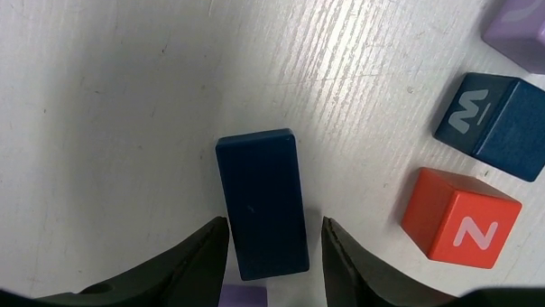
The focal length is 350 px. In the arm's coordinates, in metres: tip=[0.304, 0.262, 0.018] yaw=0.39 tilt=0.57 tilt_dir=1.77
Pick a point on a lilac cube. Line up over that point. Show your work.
Lilac cube: pixel (541, 15)
Going straight down, the gripper lands at: (274, 226)
Gap right in the image ≈ 0.084 m
Gap up in the image ≈ 0.080 m
Image right, in the arm's axes = (cos(yaw), sin(yaw)) = (cos(0.39), sin(0.39)) = (0.925, 0.380)
Image up, in the arm's axes = (-sin(yaw), cos(yaw)) = (-0.380, 0.925)
Move = gap right · image right + gap up · image up = 0.084 · (0.925, 0.380) + 0.080 · (-0.380, 0.925) = (0.047, 0.106) m
Target = tip + move = (0.304, 0.262) + (0.047, 0.106) = (0.351, 0.368) m
Length of the move = √(0.047² + 0.106²) = 0.116 m
Already lined up (within 0.02 m)? 0.116 ≥ 0.02, so no
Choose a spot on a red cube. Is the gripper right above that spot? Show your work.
Red cube: pixel (459, 216)
Going straight down, the gripper lands at: (274, 226)
Gap right in the image ≈ 0.067 m
Gap up in the image ≈ 0.013 m
Image right, in the arm's axes = (cos(yaw), sin(yaw)) = (cos(0.39), sin(0.39)) = (0.925, 0.380)
Image up, in the arm's axes = (-sin(yaw), cos(yaw)) = (-0.380, 0.925)
Move = gap right · image right + gap up · image up = 0.067 · (0.925, 0.380) + 0.013 · (-0.380, 0.925) = (0.057, 0.037) m
Target = tip + move = (0.304, 0.262) + (0.057, 0.037) = (0.361, 0.299) m
Length of the move = √(0.057² + 0.037²) = 0.068 m
Lined up (within 0.02 m)? 0.068 ≥ 0.02, so no
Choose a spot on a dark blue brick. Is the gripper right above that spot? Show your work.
Dark blue brick: pixel (264, 204)
Going straight down, the gripper lands at: (274, 226)
Gap right in the image ≈ -0.005 m
Gap up in the image ≈ 0.013 m
Image right, in the arm's axes = (cos(yaw), sin(yaw)) = (cos(0.39), sin(0.39)) = (0.925, 0.380)
Image up, in the arm's axes = (-sin(yaw), cos(yaw)) = (-0.380, 0.925)
Move = gap right · image right + gap up · image up = -0.005 · (0.925, 0.380) + 0.013 · (-0.380, 0.925) = (-0.010, 0.010) m
Target = tip + move = (0.304, 0.262) + (-0.010, 0.010) = (0.294, 0.272) m
Length of the move = √((-0.010)² + 0.010²) = 0.014 m
Lined up (within 0.02 m)? 0.014 < 0.02, so yes
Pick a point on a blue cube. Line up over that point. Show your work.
Blue cube: pixel (505, 125)
Going straight down, the gripper lands at: (274, 226)
Gap right in the image ≈ 0.077 m
Gap up in the image ≈ 0.046 m
Image right, in the arm's axes = (cos(yaw), sin(yaw)) = (cos(0.39), sin(0.39)) = (0.925, 0.380)
Image up, in the arm's axes = (-sin(yaw), cos(yaw)) = (-0.380, 0.925)
Move = gap right · image right + gap up · image up = 0.077 · (0.925, 0.380) + 0.046 · (-0.380, 0.925) = (0.054, 0.072) m
Target = tip + move = (0.304, 0.262) + (0.054, 0.072) = (0.358, 0.334) m
Length of the move = √(0.054² + 0.072²) = 0.090 m
Already lined up (within 0.02 m)? 0.090 ≥ 0.02, so no
